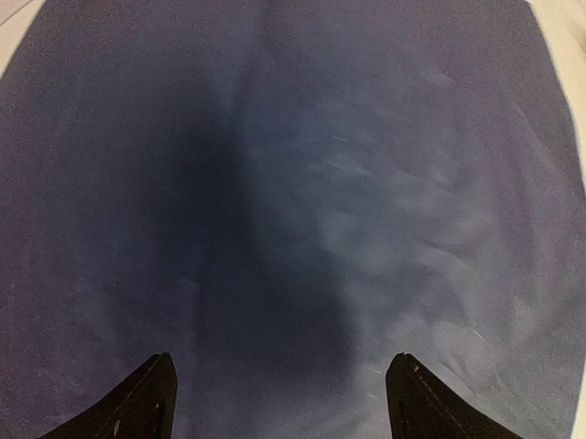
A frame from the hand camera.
**Question:** does the camera sit more than 11 centimetres from pixel x=441, y=228
(Y/N)
**Answer:** Y

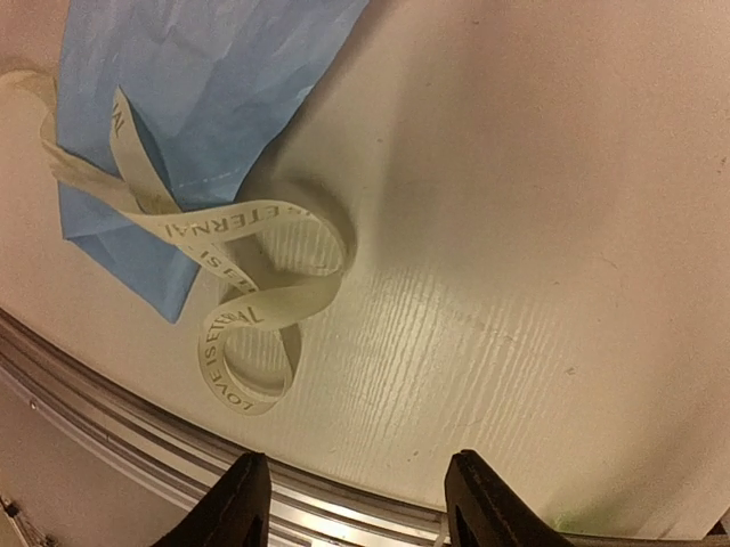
**Question:** does the camera sit more than 40 centimetres from pixel x=509, y=130
(Y/N)
**Answer:** N

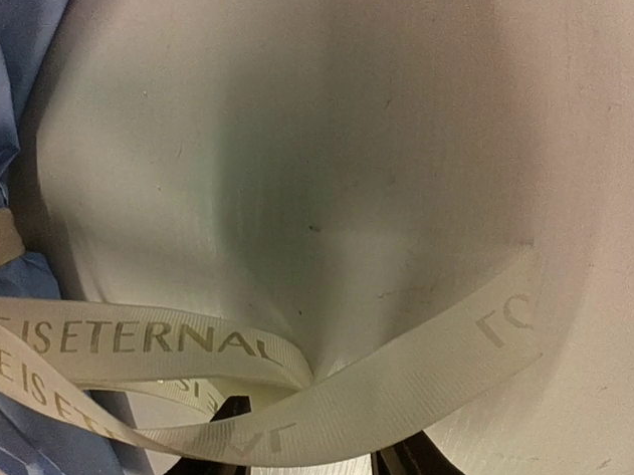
**Question:** does the camera sit more than 10 centimetres from pixel x=385, y=153
(Y/N)
**Answer:** N

